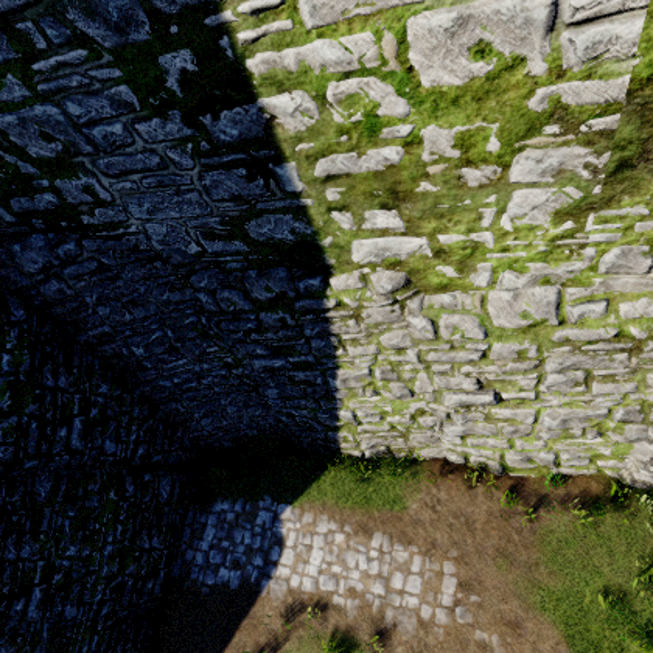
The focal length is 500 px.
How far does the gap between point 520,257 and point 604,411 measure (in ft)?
12.0

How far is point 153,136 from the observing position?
19.0 feet

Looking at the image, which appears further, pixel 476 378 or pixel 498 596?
pixel 498 596

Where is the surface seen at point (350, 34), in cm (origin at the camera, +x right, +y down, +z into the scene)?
(18, -248, 452)

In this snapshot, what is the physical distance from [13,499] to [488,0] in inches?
382

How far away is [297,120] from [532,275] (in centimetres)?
372

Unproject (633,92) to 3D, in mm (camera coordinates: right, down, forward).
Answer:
(2543, -1940, 4658)

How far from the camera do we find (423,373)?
900 centimetres

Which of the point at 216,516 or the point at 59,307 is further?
the point at 216,516

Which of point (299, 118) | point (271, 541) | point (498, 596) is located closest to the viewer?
point (299, 118)

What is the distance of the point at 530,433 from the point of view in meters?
9.67

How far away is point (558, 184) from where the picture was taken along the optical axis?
221 inches

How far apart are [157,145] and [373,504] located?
8.52m

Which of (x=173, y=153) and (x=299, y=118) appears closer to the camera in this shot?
(x=299, y=118)

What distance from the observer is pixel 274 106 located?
5241 millimetres

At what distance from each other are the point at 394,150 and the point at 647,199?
2.64 m

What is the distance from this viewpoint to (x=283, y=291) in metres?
7.90

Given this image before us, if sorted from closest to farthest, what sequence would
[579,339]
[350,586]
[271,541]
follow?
[579,339] → [350,586] → [271,541]

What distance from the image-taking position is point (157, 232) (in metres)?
7.43

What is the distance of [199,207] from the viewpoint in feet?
22.3

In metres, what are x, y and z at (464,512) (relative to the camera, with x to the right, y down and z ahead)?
(2.81, 3.91, 10.47)

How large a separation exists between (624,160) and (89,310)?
8.30m

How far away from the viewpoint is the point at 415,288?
24.9 feet
